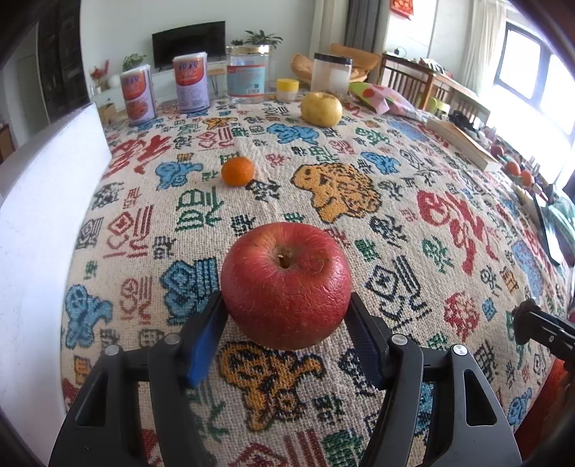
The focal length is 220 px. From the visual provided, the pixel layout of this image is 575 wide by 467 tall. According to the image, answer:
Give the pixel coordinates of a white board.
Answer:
[36,215]

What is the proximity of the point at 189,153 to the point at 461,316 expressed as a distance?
1.094 ft

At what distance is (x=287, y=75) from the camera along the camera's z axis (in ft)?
7.180

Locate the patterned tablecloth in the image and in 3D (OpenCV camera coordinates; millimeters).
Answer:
(359,201), at (73, -35, 205)

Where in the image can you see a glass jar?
(247, 73)

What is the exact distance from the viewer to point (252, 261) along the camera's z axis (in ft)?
0.303

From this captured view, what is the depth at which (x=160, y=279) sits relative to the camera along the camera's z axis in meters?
0.139

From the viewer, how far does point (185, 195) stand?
0.644 feet

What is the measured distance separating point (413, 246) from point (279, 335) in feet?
0.491

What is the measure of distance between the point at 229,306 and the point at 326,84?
470 millimetres

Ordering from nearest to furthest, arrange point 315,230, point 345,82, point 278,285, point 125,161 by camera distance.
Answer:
1. point 278,285
2. point 315,230
3. point 125,161
4. point 345,82

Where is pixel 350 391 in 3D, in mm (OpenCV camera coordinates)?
(38, 89, 102)

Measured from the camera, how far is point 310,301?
0.083 metres

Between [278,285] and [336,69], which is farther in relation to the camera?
[336,69]

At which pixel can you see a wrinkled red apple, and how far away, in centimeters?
(286, 283), 8.5 centimeters

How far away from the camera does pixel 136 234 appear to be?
16.3cm

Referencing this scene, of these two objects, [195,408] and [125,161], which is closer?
[195,408]

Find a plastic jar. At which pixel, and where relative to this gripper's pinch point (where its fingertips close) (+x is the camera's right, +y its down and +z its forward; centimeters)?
[331,73], offset (9.6, -37.1, 22.7)

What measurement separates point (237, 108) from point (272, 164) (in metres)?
0.212

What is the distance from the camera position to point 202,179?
0.212 metres

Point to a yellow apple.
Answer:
(321,108)

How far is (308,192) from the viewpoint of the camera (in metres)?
0.206

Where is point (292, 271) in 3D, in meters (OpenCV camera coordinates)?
(0.003, 0.014, 0.090)
